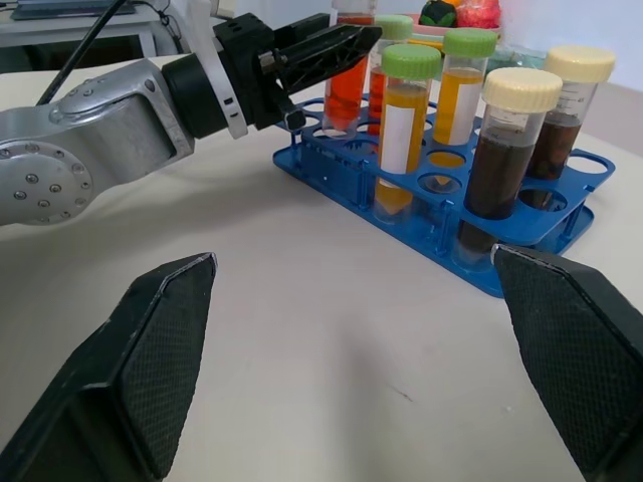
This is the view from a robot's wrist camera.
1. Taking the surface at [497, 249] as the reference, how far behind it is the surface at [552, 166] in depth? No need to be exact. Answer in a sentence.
Subtracting the depth of the surface at [497, 249] from that of the surface at [552, 166] gives 15 cm.
